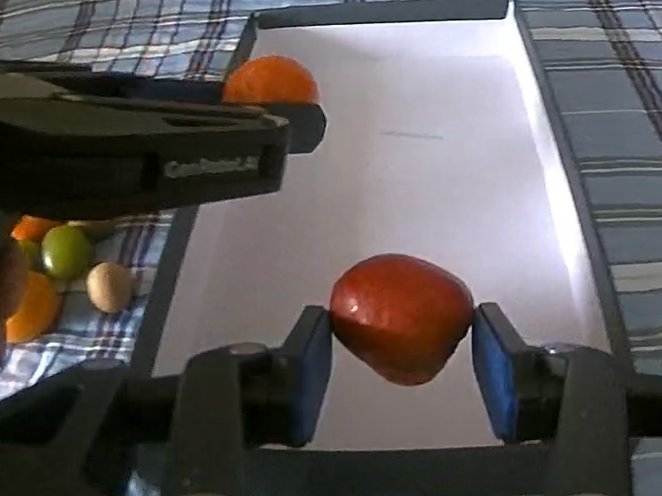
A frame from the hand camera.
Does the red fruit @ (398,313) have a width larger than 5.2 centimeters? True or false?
false
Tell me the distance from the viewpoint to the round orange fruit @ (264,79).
approximately 25.3 centimeters
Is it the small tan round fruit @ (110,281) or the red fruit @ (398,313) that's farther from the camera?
the small tan round fruit
